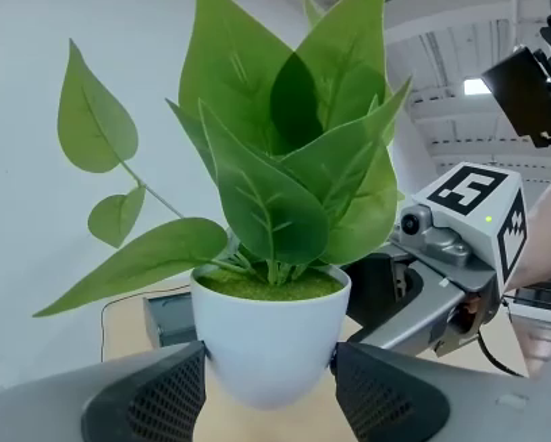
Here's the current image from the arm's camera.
[request] depth from camera for pixel <187, 92>
Use centimeters. Answer in JSON.
[reply] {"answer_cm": 7.7}
[request] farther from camera: pixel <266, 212> or pixel <157, 210>? Answer in JSON.
[reply] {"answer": "pixel <157, 210>"}
[request] whether pixel <83, 254> is farther from the viewer than pixel <396, 164>
Answer in JSON.
[reply] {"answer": false}
[request] Estimate the extra distance from the camera to pixel <308, 400> compared with pixel <257, 204>. Use centimeters. Answer in JSON.
[reply] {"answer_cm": 13.3}
